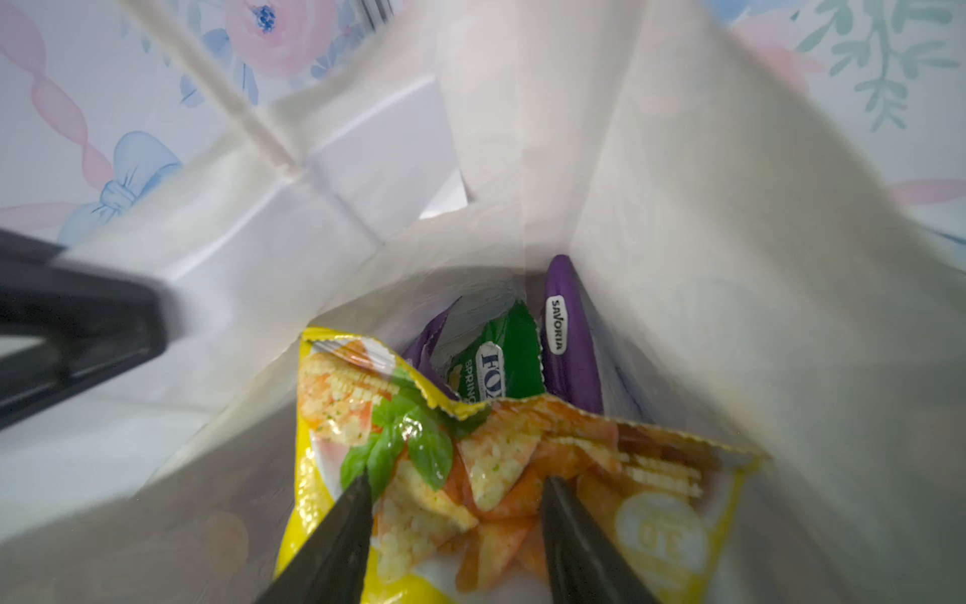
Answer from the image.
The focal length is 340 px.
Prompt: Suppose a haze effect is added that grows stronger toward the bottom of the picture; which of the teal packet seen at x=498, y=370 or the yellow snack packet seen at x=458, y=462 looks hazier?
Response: The yellow snack packet.

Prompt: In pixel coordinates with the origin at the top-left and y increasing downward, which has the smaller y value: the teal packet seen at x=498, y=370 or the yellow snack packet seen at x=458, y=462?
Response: The teal packet.

